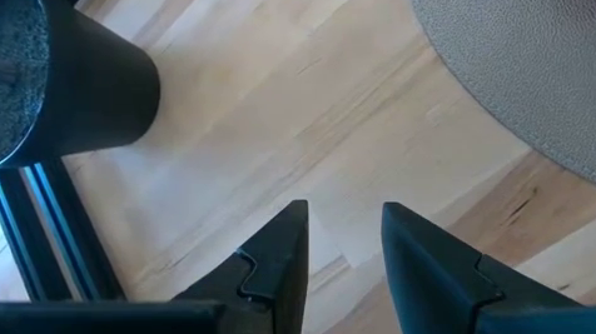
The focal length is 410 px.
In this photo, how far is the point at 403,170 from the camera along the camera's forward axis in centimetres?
22.9

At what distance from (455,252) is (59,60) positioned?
0.232 metres

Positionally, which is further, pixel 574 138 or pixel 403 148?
pixel 403 148

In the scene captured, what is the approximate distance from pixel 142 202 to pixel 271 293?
27.9 centimetres

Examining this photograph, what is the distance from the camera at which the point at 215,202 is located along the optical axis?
0.285m

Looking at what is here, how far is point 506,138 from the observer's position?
0.206 meters

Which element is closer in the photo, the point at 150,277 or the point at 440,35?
the point at 440,35

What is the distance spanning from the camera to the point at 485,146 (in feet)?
0.690

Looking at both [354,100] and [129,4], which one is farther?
[129,4]

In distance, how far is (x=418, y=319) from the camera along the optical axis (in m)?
0.082

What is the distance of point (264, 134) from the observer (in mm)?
270

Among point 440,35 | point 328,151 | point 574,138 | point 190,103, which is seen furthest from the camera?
point 190,103

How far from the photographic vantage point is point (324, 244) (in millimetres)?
250

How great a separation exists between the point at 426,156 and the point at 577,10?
0.342 feet

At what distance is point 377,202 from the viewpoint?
0.235 m

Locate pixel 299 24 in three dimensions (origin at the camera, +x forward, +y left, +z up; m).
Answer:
(0.261, -0.002, 0.093)

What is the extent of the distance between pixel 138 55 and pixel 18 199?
0.555 feet

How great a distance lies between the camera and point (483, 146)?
0.211 m

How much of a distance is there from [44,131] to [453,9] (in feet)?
0.791

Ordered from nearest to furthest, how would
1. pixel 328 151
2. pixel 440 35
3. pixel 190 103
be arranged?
1. pixel 440 35
2. pixel 328 151
3. pixel 190 103

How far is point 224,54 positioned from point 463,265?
25.0 centimetres

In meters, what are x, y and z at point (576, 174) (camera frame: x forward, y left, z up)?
(0.192, -0.137, -0.004)

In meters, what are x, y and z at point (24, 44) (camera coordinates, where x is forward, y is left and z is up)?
(0.248, 0.165, 0.074)
